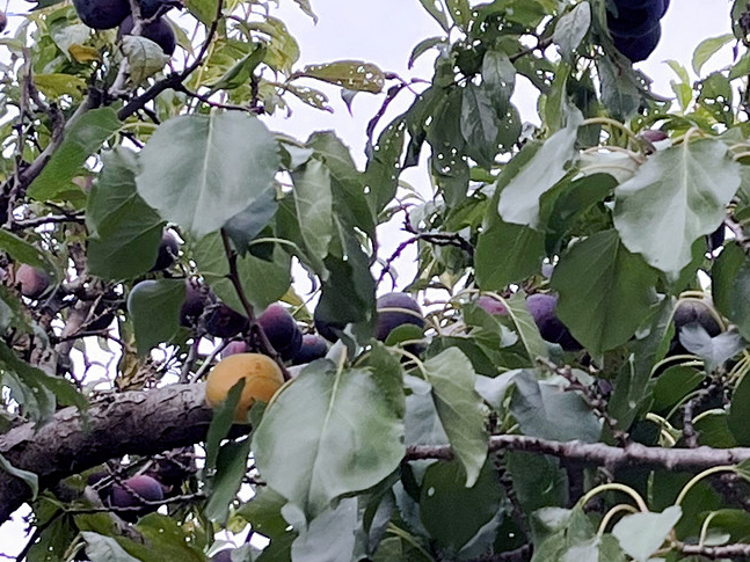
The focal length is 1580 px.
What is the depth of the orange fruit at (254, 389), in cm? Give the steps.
Endpoints: (260, 353), (215, 408)
True size ≈ 6.0 cm
Size in pixels = √((260 − 215)² + (408 − 353)²) = 71 px
Distance = focal length × true size ÷ size in pixels = 1580 × 6.0 ÷ 71 = 133.5 cm
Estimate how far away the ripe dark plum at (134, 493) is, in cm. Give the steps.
Endpoints: (109, 494), (165, 493)
True size ≈ 8.0 cm
Size in pixels = √((165 − 109)² + (494 − 493)²) = 56 px
Distance = focal length × true size ÷ size in pixels = 1580 × 8.0 ÷ 56 = 225.7 cm
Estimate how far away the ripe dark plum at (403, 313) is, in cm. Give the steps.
Endpoints: (375, 322), (425, 321)
True size ≈ 5.2 cm
Size in pixels = √((425 − 375)² + (322 − 321)²) = 50 px
Distance = focal length × true size ÷ size in pixels = 1580 × 5.2 ÷ 50 = 164.3 cm
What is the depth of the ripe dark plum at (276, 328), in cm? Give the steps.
Endpoints: (267, 307), (293, 354)
True size ≈ 6.4 cm
Size in pixels = √((293 − 267)² + (354 − 307)²) = 54 px
Distance = focal length × true size ÷ size in pixels = 1580 × 6.4 ÷ 54 = 187.3 cm
